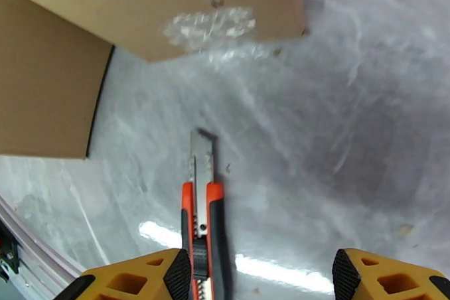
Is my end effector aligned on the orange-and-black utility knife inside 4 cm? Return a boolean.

False

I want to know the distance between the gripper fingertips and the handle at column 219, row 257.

10.6 cm

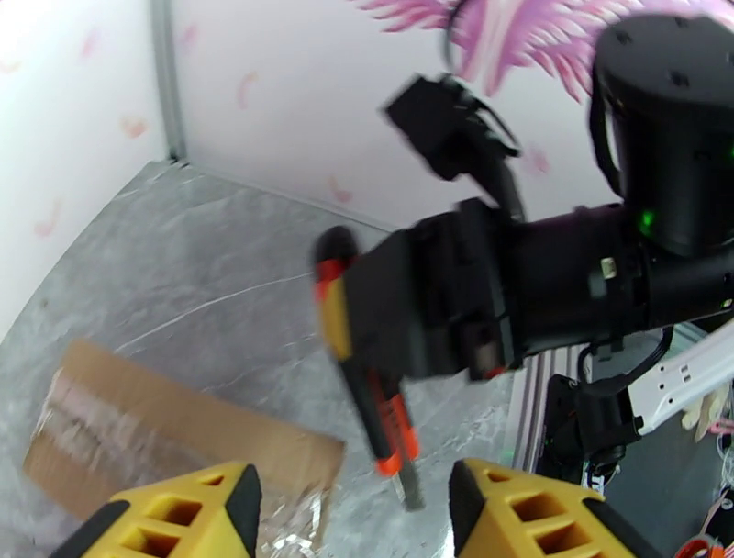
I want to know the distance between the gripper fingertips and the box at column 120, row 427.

21.3 cm

